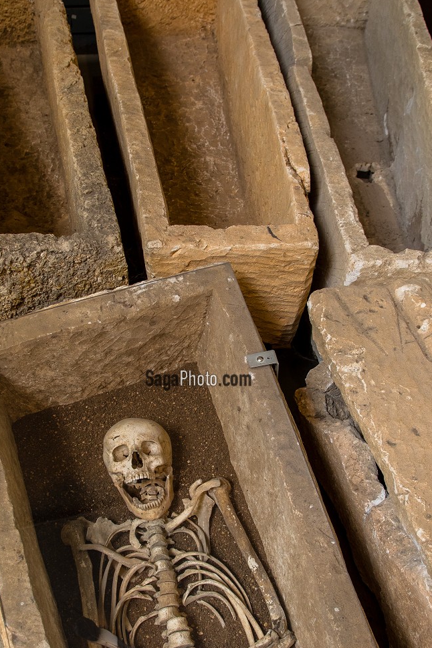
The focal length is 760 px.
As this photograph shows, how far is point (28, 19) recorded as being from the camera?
419cm

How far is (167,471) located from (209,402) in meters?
0.41

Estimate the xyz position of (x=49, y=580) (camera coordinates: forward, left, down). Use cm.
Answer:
(248, 56, 86)

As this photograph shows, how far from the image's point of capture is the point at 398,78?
160 inches

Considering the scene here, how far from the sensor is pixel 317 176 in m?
3.48

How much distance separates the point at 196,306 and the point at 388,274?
0.78 metres

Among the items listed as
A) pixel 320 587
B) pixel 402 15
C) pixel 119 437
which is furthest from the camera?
pixel 402 15

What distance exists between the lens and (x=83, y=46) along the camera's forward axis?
4949mm

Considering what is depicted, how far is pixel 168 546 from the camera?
274cm

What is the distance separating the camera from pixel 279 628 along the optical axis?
8.32 feet

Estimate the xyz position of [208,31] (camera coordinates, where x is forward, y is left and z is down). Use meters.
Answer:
(4.61, 0.04, -1.72)

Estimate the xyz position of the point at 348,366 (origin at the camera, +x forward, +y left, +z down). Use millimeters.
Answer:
(2666, -463, 149)

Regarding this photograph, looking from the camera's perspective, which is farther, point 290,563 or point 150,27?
point 150,27

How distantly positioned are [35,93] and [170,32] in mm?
923

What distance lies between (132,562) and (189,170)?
7.20 ft

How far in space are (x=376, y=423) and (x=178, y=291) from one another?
2.89ft

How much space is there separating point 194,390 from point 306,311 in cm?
102

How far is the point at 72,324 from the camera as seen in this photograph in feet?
8.98

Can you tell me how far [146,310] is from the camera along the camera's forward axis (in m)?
2.83

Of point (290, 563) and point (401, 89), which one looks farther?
point (401, 89)

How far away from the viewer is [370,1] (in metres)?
4.48

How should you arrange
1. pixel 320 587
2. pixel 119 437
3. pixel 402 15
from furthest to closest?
pixel 402 15 → pixel 119 437 → pixel 320 587
